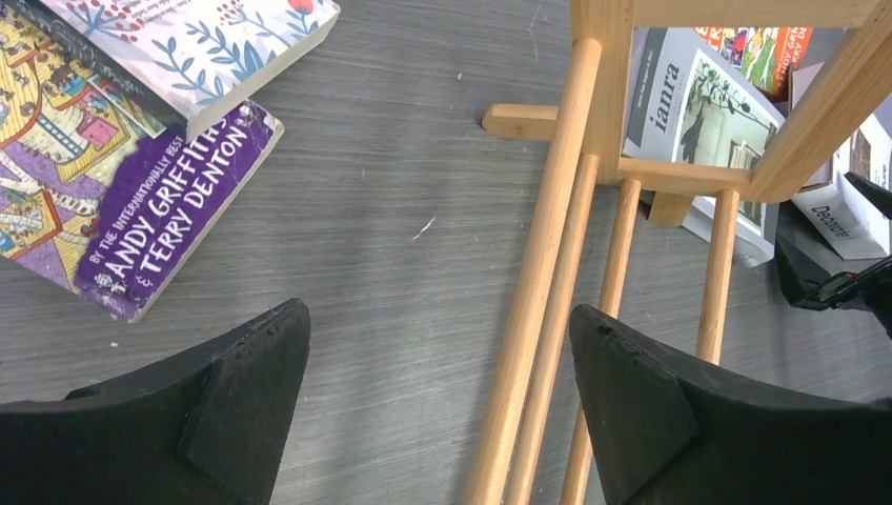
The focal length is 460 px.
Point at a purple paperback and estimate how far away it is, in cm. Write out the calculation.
Position in the image: (181, 179)
Endpoints: (87, 297), (231, 111)
Size in pixels = √((231 - 87)² + (297 - 111)²) = 235 px
True size ≈ 11.7 cm
Distance from the camera = focal length × true size / size in pixels = 460 × 11.7 / 235 = 22.9 cm
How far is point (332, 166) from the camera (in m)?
0.295
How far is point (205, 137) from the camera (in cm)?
24.0
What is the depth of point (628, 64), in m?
0.242
